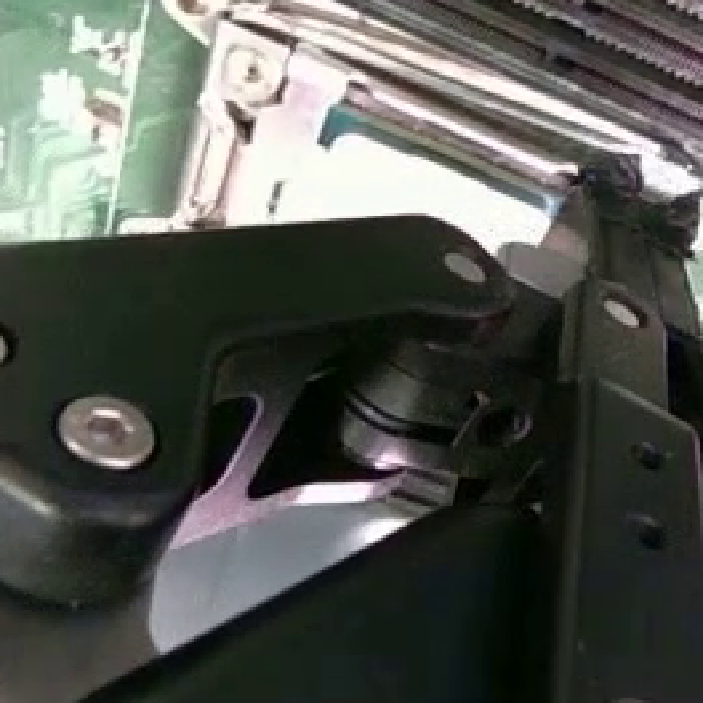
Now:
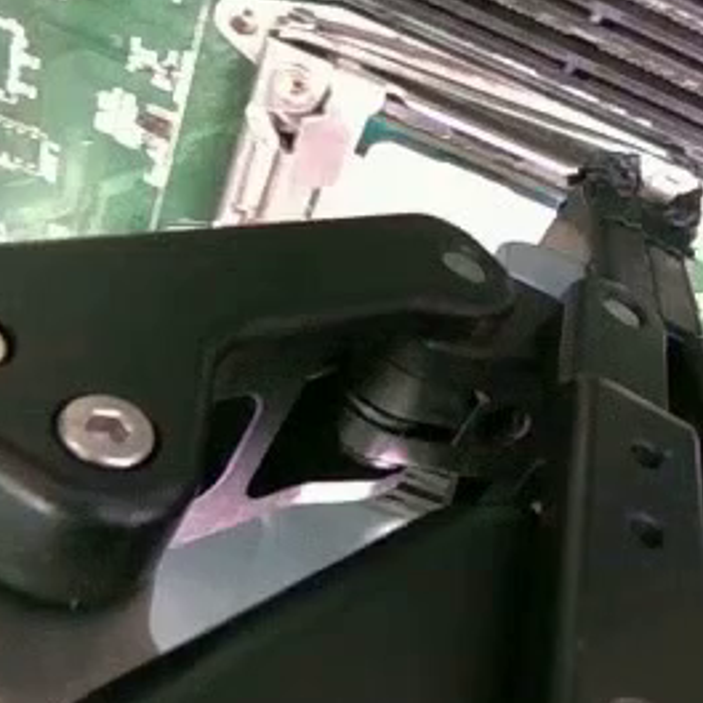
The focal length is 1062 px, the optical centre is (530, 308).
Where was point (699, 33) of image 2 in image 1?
[696, 18]
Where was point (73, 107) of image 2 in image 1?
[16, 91]
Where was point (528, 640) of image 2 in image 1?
on the gripper
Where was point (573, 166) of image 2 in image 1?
[562, 162]
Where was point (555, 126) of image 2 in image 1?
[537, 119]
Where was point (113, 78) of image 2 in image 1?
[56, 60]
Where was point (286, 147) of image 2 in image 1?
[244, 137]
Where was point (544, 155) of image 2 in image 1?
[524, 149]
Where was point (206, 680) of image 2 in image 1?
on the gripper
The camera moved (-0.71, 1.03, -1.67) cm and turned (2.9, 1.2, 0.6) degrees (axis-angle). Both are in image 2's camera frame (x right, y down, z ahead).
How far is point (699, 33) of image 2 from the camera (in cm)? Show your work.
Match in image 1: (696, 18)
Lens distortion: small
Without the rotation = (696, 18) rotated by (-2.9, -1.2, -0.6) degrees = (669, 74)
Disparity in y = 74 − 33 = 41 px
Pixels from centre = 74 − 308 = -234 px
Depth = (focal length × move down − pixels from centre × move ahead) ÷ disparity = (1062 × 1.03 − (-234) × (-1.67)) ÷ 41 = (1093.86 − 390.78) ÷ 41 = 703.08 ÷ 41 = 17.1 cm
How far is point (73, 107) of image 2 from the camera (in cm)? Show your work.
Match in image 1: (16, 91)
Lens distortion: small
Without the rotation = (16, 91) rotated by (-2.9, -1.2, -0.6) degrees = (-9, 150)
Disparity in x = -9 − 73 = -82 px
Pixels from centre = -9 − 530 = -539 px
Depth = (focal length × move right − pixels from centre × move ahead) ÷ disparity = (1062 × (-0.71) − (-539) × (-1.67)) ÷ (-82) = (-754.02 − 900.13) ÷ (-82) = -1654.15 ÷ (-82) = 20.2 cm
